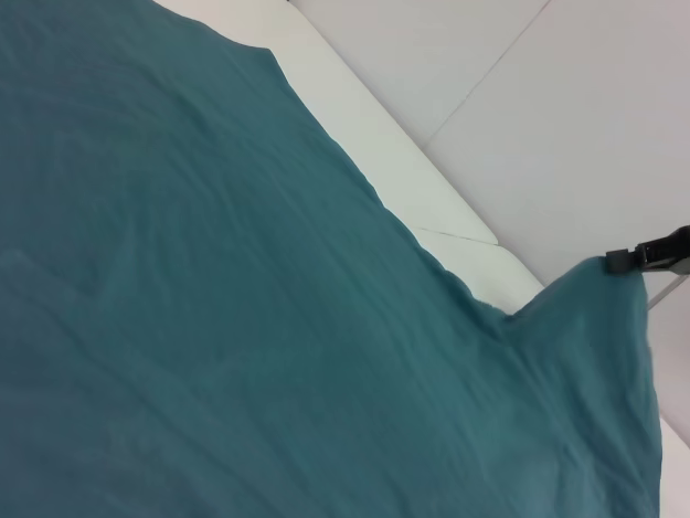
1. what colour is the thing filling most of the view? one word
teal
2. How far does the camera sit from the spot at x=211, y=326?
357 mm
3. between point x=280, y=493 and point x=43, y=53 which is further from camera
Point x=43, y=53
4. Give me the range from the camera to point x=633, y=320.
587 mm
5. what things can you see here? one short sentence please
there's a big teal cloth, a white surface under it, pale panels or tiles behind, and a black gripper tip at the right.
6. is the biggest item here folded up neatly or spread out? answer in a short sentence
it's spread out with some soft wrinkles.
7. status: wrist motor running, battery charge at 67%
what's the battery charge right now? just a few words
67%
